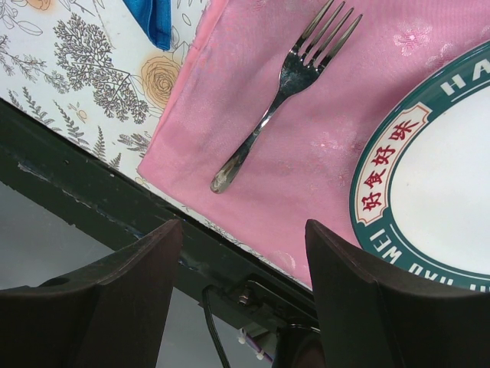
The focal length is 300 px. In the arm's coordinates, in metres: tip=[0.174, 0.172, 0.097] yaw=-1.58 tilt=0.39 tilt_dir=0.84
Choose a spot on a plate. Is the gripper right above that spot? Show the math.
Plate: pixel (421, 188)
Where the gripper would land: (278, 150)
Offset right in the picture ≈ 0.096 m
Offset up in the picture ≈ -0.011 m
Picture right, in the arm's axes = (cos(yaw), sin(yaw)) = (cos(-1.58), sin(-1.58)) = (-0.009, -1.000)
Picture up, in the arm's axes = (-sin(yaw), cos(yaw)) = (1.000, -0.009)
Move = offset right * picture right + offset up * picture up = 0.096 * (-0.009, -1.000) + (-0.011) * (1.000, -0.009) = (-0.012, -0.096) m
New position = tip + move = (0.174, 0.172) + (-0.012, -0.096) = (0.162, 0.076) m
Distance to move = sqrt((-0.012)^2 + (-0.096)^2) = 0.097 m
Lined up (within 0.02 m)? 0.097 >= 0.02, so no
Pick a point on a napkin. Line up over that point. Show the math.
Napkin: pixel (293, 179)
Where the gripper would land: (278, 150)
Offset right in the picture ≈ 0.013 m
Offset up in the picture ≈ -0.024 m
Picture right, in the arm's axes = (cos(yaw), sin(yaw)) = (cos(-1.58), sin(-1.58)) = (-0.009, -1.000)
Picture up, in the arm's axes = (-sin(yaw), cos(yaw)) = (1.000, -0.009)
Move = offset right * picture right + offset up * picture up = 0.013 * (-0.009, -1.000) + (-0.024) * (1.000, -0.009) = (-0.024, -0.013) m
New position = tip + move = (0.174, 0.172) + (-0.024, -0.013) = (0.150, 0.159) m
Distance to move = sqrt((-0.024)^2 + (-0.013)^2) = 0.027 m
Lined up before the move (within 0.02 m)? 0.027 >= 0.02, so no
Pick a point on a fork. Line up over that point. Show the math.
Fork: pixel (296, 77)
Where the gripper would land: (278, 150)
Offset right in the picture ≈ 0.010 m
Offset up in the picture ≈ 0.051 m
Picture right, in the arm's axes = (cos(yaw), sin(yaw)) = (cos(-1.58), sin(-1.58)) = (-0.009, -1.000)
Picture up, in the arm's axes = (-sin(yaw), cos(yaw)) = (1.000, -0.009)
Move = offset right * picture right + offset up * picture up = 0.010 * (-0.009, -1.000) + 0.051 * (1.000, -0.009) = (0.051, -0.010) m
New position = tip + move = (0.174, 0.172) + (0.051, -0.010) = (0.225, 0.162) m
Distance to move = sqrt(0.051^2 + (-0.010)^2) = 0.052 m
Lined up before the move (within 0.02 m)? 0.052 >= 0.02, so no
